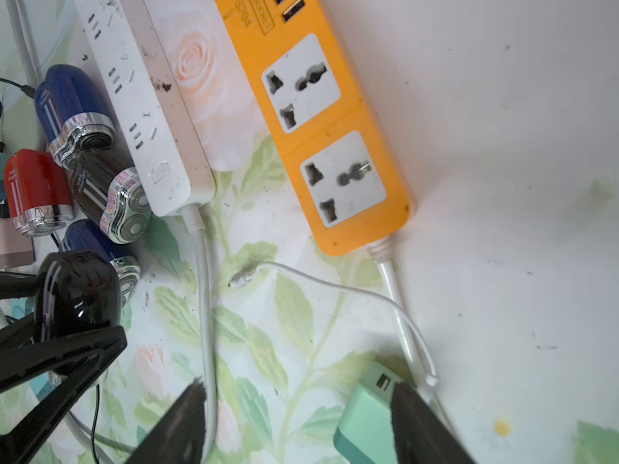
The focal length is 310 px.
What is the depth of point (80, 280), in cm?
17.2
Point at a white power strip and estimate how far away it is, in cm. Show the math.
Position in the image: (156, 128)
Opposite edges: (102, 76), (164, 52)
Apparent span = √((164 - 102)² + (76 - 52)²) = 66 px
True span ≈ 4.6 cm
Depth = focal length × true span / apparent span = 310 × 4.6 / 66 = 21.6 cm
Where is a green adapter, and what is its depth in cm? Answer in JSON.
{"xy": [363, 438], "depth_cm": 16.2}
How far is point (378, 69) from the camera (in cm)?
16.7
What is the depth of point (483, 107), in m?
0.149
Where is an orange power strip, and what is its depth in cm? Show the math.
Position in the image: (341, 165)
Opposite edges: (261, 108), (353, 69)
Apparent span = √((353 - 261)² + (108 - 69)²) = 100 px
True span ≈ 5.0 cm
Depth = focal length × true span / apparent span = 310 × 5.0 / 100 = 15.5 cm
